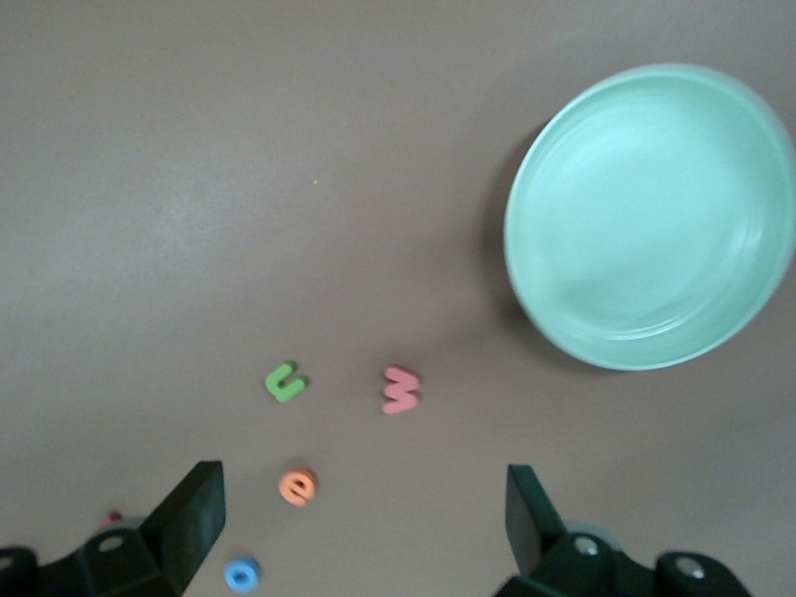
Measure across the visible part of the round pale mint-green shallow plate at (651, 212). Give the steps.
True size: about 20.0 cm
Opposite edges: (650, 66), (650, 368)
Apparent size = 368 - 66 = 302 px
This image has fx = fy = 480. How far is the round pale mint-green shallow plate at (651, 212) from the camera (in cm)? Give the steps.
Depth = focal length * true size / apparent size = 480 * 20.0 / 302 = 31.8 cm
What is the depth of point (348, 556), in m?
0.385
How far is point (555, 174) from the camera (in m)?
0.329
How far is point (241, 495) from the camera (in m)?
0.371
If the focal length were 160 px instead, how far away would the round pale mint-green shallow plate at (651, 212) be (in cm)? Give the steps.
Depth = focal length * true size / apparent size = 160 * 20.0 / 302 = 10.6 cm
